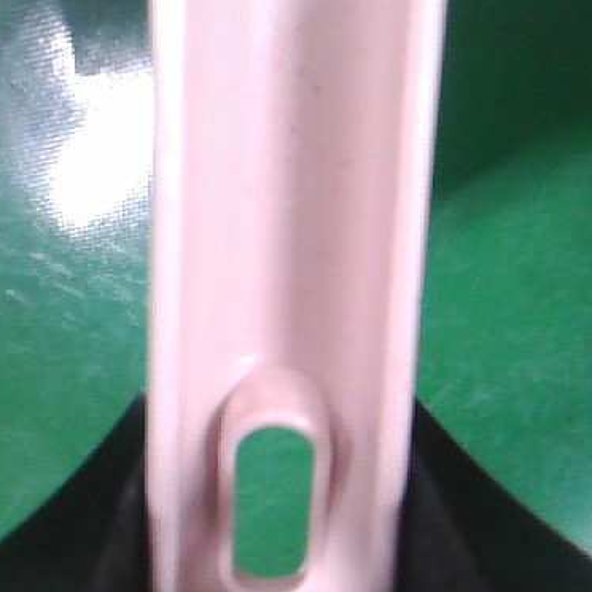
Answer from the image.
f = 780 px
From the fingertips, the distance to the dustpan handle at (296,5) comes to 6 cm.
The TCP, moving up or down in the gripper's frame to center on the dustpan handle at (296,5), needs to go 6 cm up.
